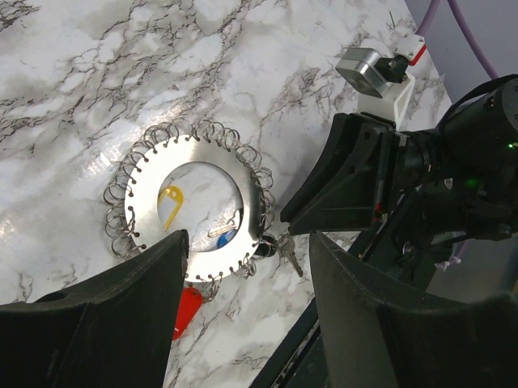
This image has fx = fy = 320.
what sideways move puts the gripper in line with the yellow tag? No need to be exact. Write numbers in words.
left seventy-six millimetres
How far in front of the end effector tip, along its axis, is the silver key at (286, 244)? No need to be exact. Write numbers in words.
one hundred eight millimetres
Which side would I find the silver key at (286, 244) on relative to my fingers, left or right?
right
